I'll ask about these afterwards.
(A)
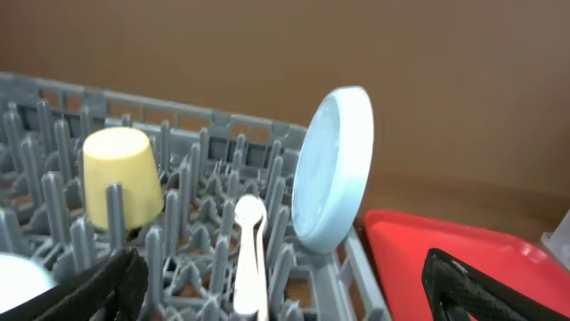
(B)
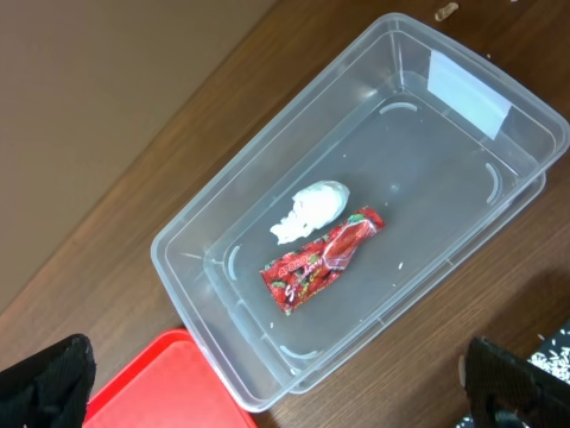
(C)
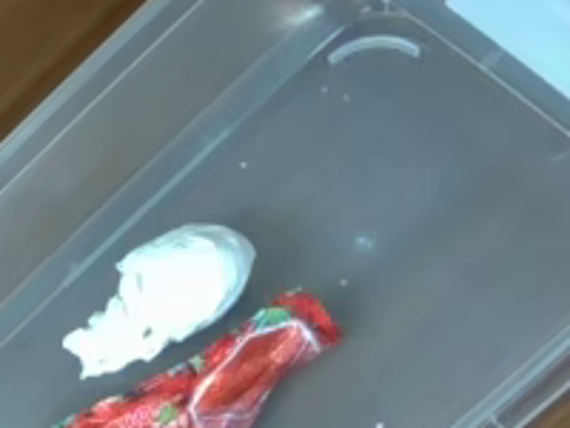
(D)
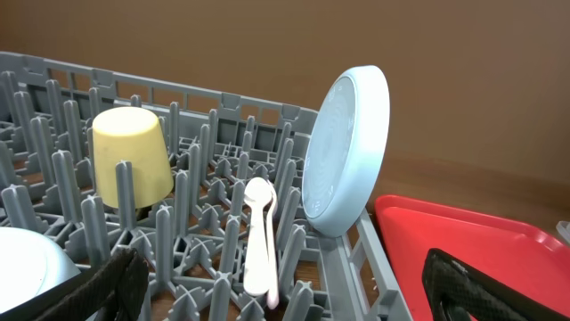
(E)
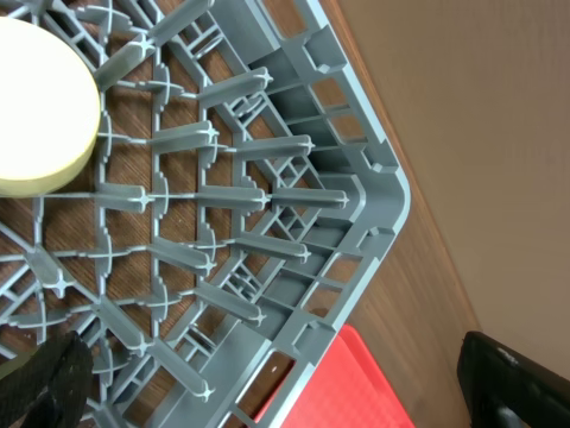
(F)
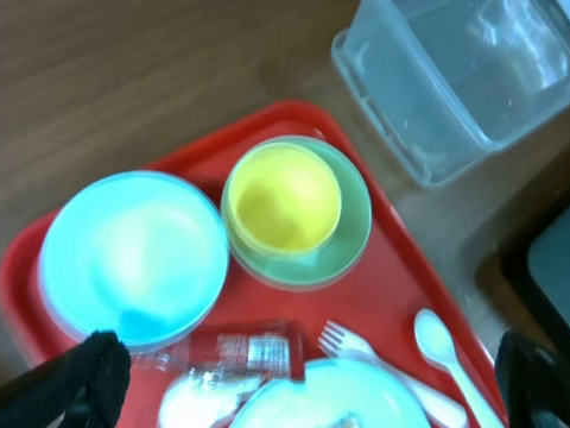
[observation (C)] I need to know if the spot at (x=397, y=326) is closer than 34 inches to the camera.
yes
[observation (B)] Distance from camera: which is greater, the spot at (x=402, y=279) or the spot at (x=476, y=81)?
The spot at (x=402, y=279) is further.
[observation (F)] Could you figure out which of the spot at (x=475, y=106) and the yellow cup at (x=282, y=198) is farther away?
The spot at (x=475, y=106) is further.
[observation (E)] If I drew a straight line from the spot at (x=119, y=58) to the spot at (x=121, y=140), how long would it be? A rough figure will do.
Around 2 inches.
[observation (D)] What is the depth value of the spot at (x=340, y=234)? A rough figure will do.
The depth is 10 inches.
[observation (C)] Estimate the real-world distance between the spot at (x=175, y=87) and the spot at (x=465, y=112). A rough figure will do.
Somewhere around 5 inches.
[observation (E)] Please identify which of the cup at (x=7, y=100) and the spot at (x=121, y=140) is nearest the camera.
Closer: the cup at (x=7, y=100)
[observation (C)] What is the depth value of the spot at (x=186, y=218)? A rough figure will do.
17 inches.
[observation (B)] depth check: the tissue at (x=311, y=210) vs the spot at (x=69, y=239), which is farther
That would be the spot at (x=69, y=239).
